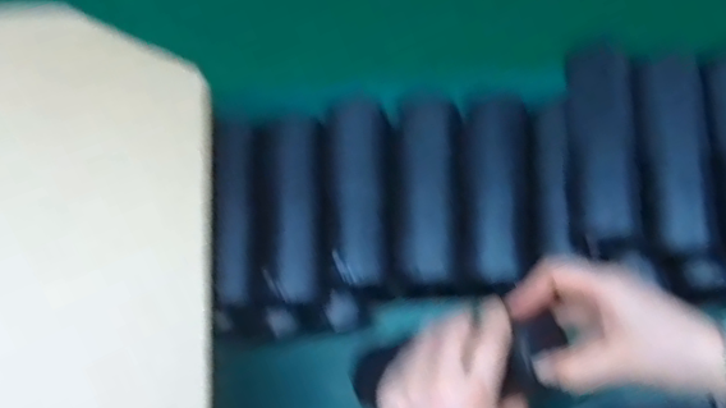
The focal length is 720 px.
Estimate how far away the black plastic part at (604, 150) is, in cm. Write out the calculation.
Endpoints: (586, 47), (603, 255)
Real size ≈ 16.1 cm
Size in pixels = √((603 − 586)² + (255 − 47)²) = 209 px
Depth = focal length × real size / size in pixels = 720 × 16.1 / 209 = 55.5 cm
